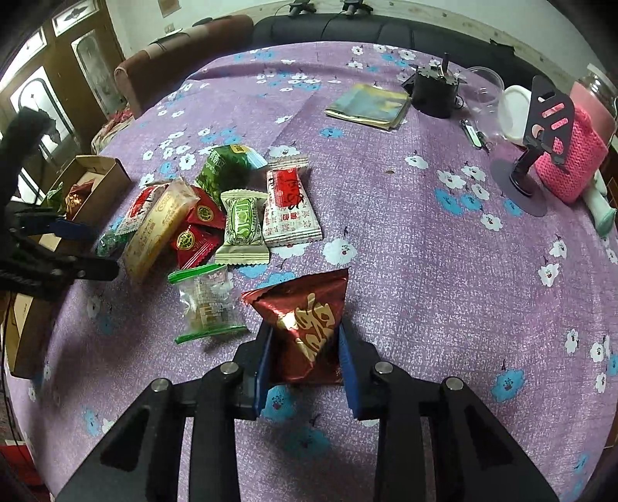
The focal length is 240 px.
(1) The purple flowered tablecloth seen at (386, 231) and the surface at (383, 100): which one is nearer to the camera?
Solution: The purple flowered tablecloth seen at (386, 231)
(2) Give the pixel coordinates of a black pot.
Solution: (434, 92)
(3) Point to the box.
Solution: (115, 170)
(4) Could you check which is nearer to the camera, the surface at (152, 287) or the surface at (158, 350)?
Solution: The surface at (158, 350)
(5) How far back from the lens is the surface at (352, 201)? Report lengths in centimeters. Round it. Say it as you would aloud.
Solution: Sixteen centimetres
